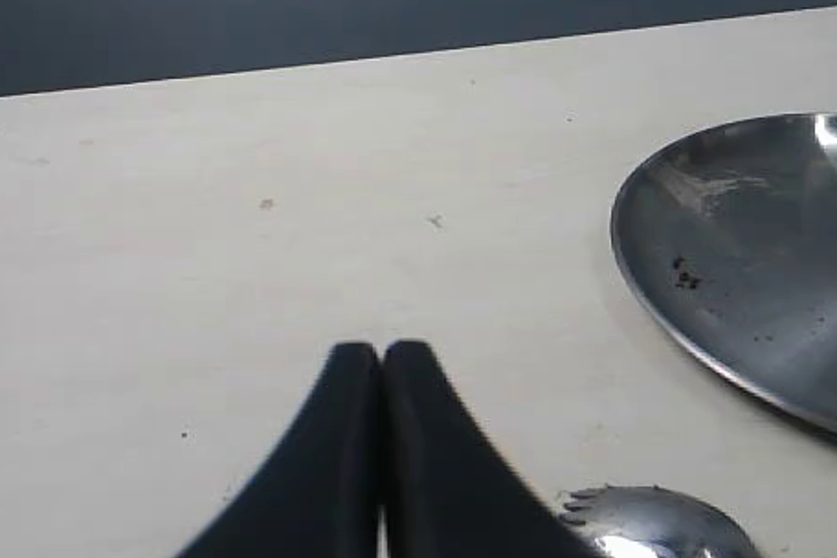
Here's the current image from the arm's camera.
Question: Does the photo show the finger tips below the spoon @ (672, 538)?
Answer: No

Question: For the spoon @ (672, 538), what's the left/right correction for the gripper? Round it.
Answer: Right 10 cm

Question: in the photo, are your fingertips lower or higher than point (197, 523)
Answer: Higher

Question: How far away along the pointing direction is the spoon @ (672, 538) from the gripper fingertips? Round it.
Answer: 14 cm

